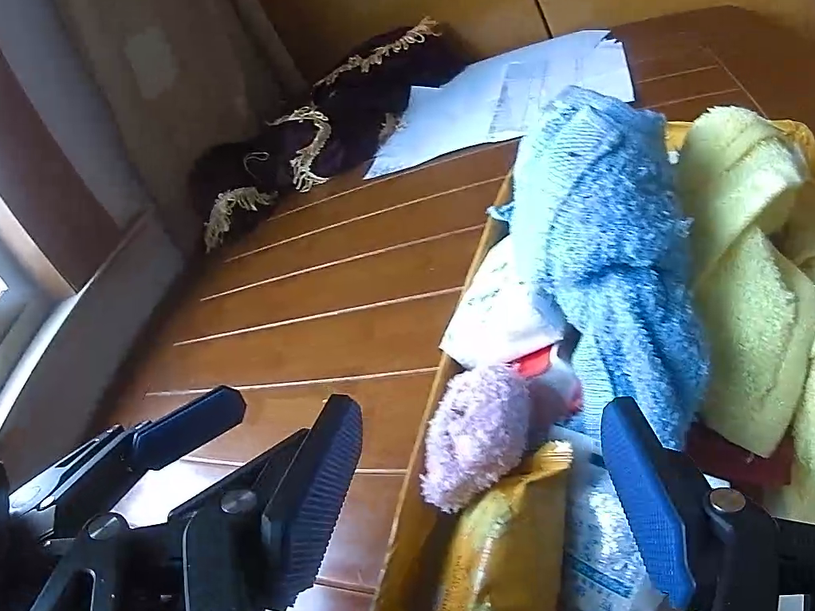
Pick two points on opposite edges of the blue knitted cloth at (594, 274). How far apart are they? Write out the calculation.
True size ≈ 5.0 cm
Edge pixels: (540, 288), (686, 252)
Size in the image = √((686 − 540)² + (288 − 252)²) = 150 px
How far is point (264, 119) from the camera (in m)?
0.669
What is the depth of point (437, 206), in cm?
39.5
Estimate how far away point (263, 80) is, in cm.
68.4
